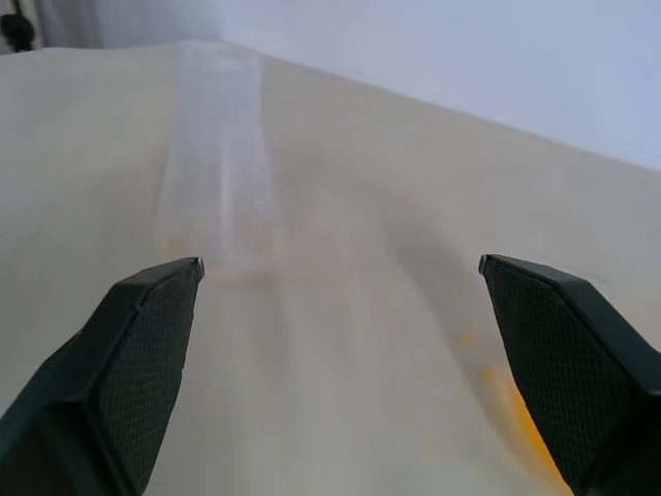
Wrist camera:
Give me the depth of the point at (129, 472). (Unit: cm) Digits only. 6.4
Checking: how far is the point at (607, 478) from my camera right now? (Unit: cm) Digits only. 6.1
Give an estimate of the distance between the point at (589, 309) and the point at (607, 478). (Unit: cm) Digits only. 2.6
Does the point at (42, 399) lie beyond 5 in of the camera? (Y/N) N
